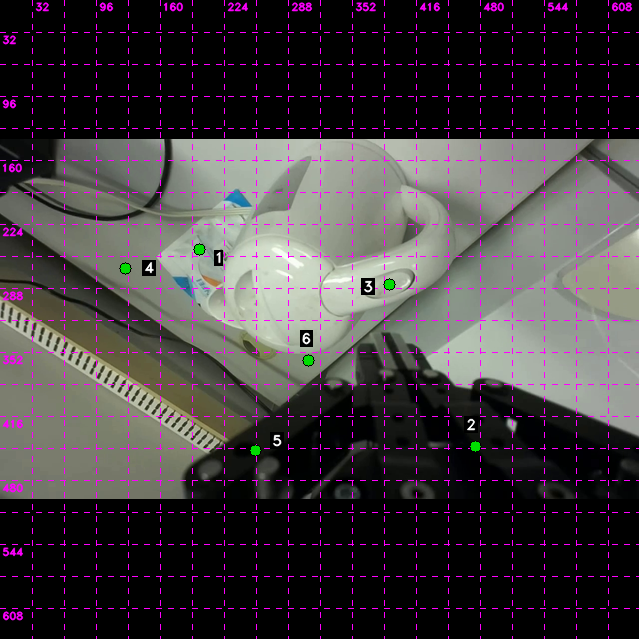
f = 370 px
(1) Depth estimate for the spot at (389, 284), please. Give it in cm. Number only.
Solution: 25.4
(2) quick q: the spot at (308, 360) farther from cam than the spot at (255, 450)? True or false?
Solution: True.
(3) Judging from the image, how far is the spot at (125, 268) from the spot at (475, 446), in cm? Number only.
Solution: 68.3
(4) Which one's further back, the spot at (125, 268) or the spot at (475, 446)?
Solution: spot at (125, 268)
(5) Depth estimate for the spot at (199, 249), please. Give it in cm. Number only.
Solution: 57.3
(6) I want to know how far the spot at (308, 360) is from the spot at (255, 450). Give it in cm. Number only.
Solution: 55.2
